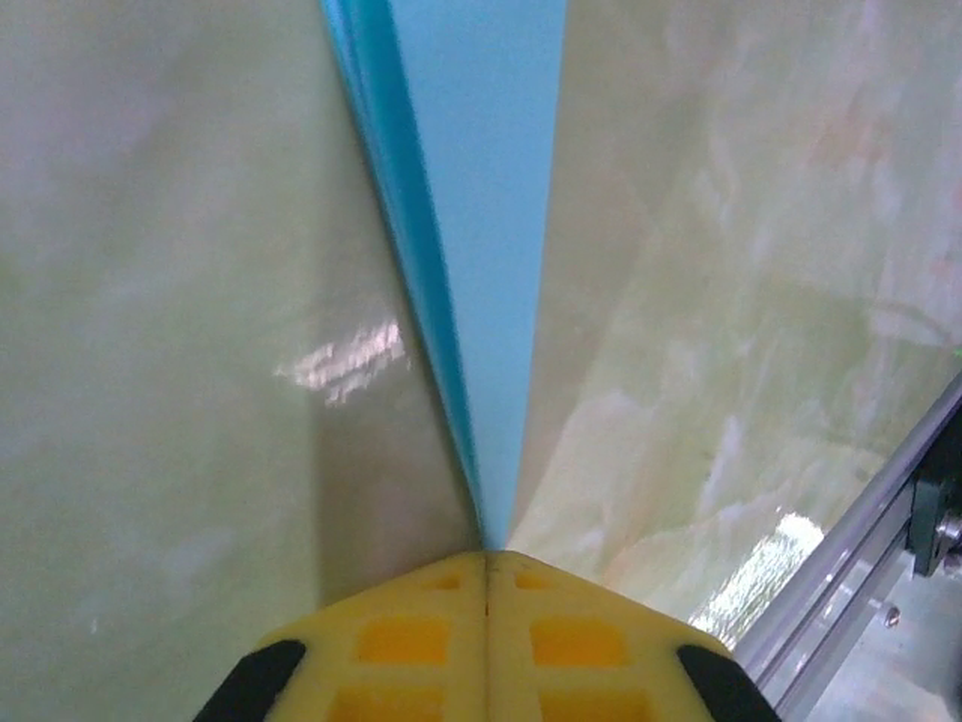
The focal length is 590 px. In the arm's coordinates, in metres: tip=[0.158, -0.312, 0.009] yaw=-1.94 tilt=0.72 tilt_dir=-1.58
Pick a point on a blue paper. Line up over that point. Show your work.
Blue paper: at (453, 81)
Where the gripper would land: (487, 545)
Gap right in the image: about -0.008 m
Gap up in the image: about 0.067 m
Image right, in the arm's axes = (cos(yaw), sin(yaw)) = (cos(-1.94), sin(-1.94)) = (-0.361, -0.933)
Image up, in the arm's axes = (-sin(yaw), cos(yaw)) = (0.933, -0.361)
Move = gap right * image right + gap up * image up = -0.008 * (-0.361, -0.933) + 0.067 * (0.933, -0.361) = (0.065, -0.017) m
New position = tip + move = (0.158, -0.312) + (0.065, -0.017) = (0.223, -0.329) m
Distance to move = sqrt(0.065^2 + (-0.017)^2) = 0.067 m
Lined up before moving (within 0.02 m)? 0.067 >= 0.02, so no
